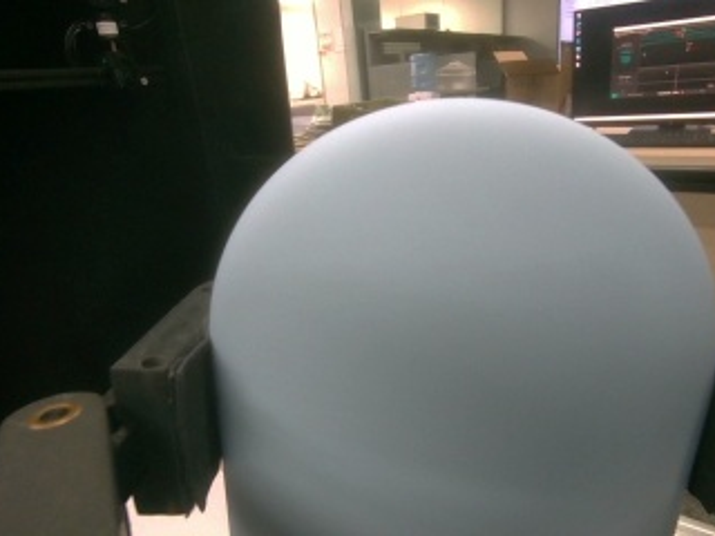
> Okay, how far behind the spot at pixel (x=662, y=356) does the spot at pixel (x=157, y=202) sit? Answer in millimetres. A rough figure will do.
approximately 1217 millimetres
> Which one is more distant from the lens: the spot at pixel (x=175, y=427) or the spot at pixel (x=103, y=195)?
the spot at pixel (x=103, y=195)
> What distance is the spot at pixel (x=101, y=193) from the camera at? Answer in millimetres. A rough figure will do.
approximately 1178 millimetres
> The spot at pixel (x=532, y=494) to the spot at pixel (x=103, y=195), how far? Answer in millimetres. A rough figure will do.
approximately 1299 millimetres
